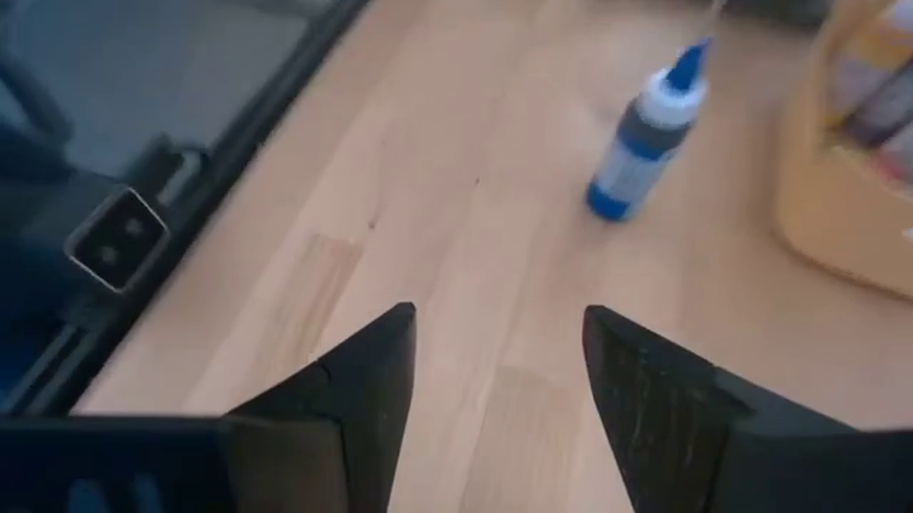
true length of the round blue-capped food coloring bottle:
11.2 cm
the round blue-capped food coloring bottle measured width:
3.3 cm
